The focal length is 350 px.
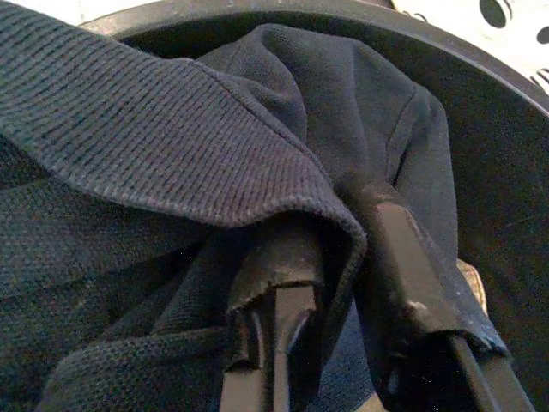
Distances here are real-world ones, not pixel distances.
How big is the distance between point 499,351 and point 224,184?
5.3 centimetres

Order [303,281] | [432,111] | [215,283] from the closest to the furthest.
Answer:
[303,281]
[215,283]
[432,111]

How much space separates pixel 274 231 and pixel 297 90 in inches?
2.07

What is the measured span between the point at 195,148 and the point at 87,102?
0.068ft

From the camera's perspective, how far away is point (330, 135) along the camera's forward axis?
4.66 inches

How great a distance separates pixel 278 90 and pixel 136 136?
4.7 cm

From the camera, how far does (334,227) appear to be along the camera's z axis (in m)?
0.063

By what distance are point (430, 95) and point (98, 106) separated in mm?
120

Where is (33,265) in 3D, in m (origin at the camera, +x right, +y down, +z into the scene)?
(-0.047, 0.012, 0.067)

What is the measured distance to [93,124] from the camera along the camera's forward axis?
0.062 meters

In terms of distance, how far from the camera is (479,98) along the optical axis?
14.3 centimetres

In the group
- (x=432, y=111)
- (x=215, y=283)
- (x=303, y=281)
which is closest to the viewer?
(x=303, y=281)

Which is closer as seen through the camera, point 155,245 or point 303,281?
point 303,281

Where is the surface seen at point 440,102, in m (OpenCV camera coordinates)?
(0.067, -0.040, 0.139)

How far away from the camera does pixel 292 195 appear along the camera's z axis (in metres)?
0.062

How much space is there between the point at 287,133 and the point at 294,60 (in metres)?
0.040

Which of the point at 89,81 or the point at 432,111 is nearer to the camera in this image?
the point at 89,81

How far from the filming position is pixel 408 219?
65 millimetres

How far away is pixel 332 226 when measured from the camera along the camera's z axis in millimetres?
63

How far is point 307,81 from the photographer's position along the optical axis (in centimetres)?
11.2

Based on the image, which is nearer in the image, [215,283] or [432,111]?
[215,283]

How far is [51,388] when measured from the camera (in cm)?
6.2

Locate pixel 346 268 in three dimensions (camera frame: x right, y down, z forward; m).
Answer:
(0.013, 0.012, 0.062)
